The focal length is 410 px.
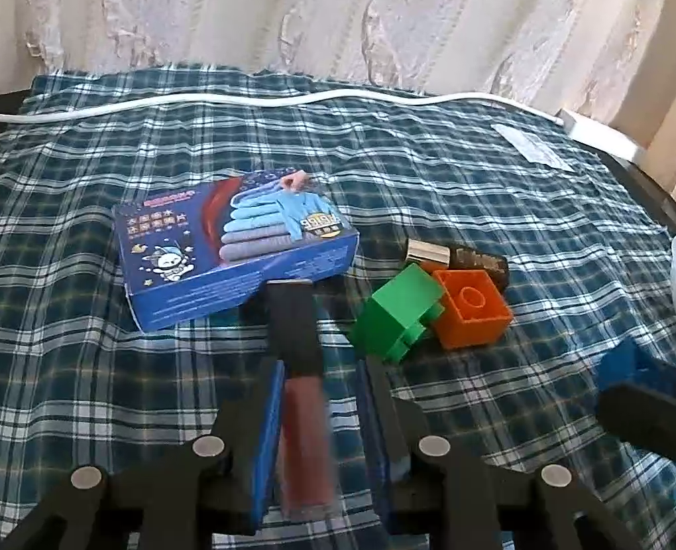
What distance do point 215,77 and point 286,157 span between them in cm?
15.7

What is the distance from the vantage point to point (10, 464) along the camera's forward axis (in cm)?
9.8

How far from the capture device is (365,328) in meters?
0.16

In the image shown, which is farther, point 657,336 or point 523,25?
point 523,25

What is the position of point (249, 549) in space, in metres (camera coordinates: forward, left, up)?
(0.106, 0.027, -0.088)

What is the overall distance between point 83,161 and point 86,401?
17.4cm

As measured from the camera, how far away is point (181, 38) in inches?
12.35

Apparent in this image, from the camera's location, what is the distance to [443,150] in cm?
32.5

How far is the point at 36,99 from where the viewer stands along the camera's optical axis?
267 mm

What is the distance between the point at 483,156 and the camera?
0.34 meters

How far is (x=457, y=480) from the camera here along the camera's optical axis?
2.71 inches

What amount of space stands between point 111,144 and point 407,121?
25.3cm

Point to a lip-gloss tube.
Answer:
(301, 404)

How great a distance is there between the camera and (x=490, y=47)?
38.3 cm

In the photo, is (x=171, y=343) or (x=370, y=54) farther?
(x=370, y=54)

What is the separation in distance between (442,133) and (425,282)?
239 mm

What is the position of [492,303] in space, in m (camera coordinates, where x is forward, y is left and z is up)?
(0.182, -0.072, -0.014)

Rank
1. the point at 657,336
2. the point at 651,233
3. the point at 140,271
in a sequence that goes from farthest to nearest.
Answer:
the point at 651,233 → the point at 657,336 → the point at 140,271
